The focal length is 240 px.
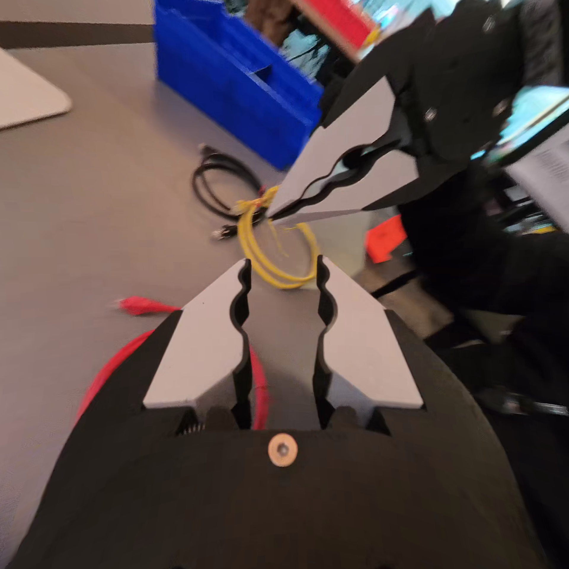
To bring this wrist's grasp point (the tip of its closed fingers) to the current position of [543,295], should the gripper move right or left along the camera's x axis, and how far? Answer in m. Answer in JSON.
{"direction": "right", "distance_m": 0.316}

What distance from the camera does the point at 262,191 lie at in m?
0.382

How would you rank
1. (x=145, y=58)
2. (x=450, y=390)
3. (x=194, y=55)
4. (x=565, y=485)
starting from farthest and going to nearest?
1. (x=145, y=58)
2. (x=194, y=55)
3. (x=565, y=485)
4. (x=450, y=390)

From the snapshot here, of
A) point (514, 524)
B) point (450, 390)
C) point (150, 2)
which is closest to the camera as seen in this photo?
point (514, 524)

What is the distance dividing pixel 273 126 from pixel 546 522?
56.6cm

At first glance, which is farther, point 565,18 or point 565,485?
point 565,485

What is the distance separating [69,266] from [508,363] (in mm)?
475

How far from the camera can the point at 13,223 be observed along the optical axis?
20.9cm

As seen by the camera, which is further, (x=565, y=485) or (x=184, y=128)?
(x=184, y=128)

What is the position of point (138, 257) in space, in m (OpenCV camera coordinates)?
(-0.152, -0.028, 0.249)

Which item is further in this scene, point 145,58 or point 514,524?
point 145,58

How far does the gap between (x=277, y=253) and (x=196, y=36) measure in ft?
1.104

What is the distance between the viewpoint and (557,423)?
22.8 centimetres

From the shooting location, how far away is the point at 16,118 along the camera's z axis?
0.826 ft

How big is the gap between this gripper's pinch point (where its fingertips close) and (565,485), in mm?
316

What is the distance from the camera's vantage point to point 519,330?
299mm

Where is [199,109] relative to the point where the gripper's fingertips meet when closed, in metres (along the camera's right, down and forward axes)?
(-0.154, -0.300, 0.279)

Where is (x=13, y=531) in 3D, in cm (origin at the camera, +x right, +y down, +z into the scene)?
(-15.4, 14.0, 13.6)

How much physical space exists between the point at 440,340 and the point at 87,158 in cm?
60.7

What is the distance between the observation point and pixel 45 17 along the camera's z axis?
0.351 metres

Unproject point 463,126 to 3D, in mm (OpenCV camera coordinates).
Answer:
(107, -94, 142)

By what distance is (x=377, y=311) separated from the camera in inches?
3.61

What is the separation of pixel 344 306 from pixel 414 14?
5.973 metres

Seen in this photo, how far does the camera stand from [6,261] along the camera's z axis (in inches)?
7.61

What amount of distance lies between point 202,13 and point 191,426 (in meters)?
0.655

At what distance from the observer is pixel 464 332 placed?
42.2 centimetres

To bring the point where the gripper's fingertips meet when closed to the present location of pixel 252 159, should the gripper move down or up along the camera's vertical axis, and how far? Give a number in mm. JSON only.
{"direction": "up", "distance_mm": 216}
